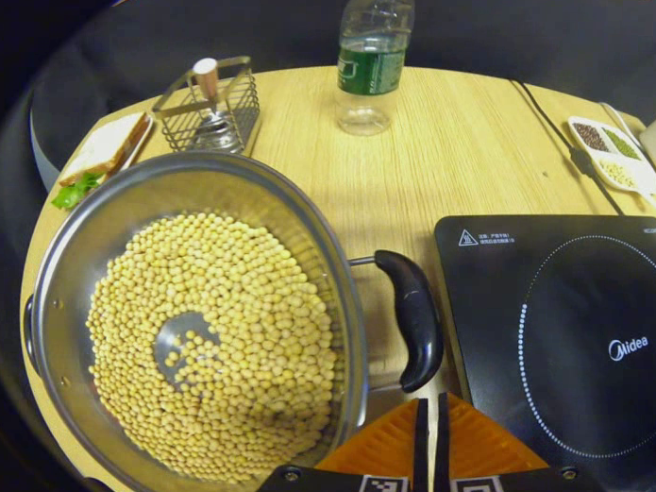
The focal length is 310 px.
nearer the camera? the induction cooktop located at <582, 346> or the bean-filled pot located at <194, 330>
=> the induction cooktop
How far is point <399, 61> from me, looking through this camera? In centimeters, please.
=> roughly 22.4 cm
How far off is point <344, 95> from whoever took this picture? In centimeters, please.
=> roughly 26.3 cm
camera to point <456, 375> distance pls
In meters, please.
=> roughly 0.168 m
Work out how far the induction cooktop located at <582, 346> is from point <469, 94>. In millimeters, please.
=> roughly 384 mm
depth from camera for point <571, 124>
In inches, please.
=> roughly 11.1 in
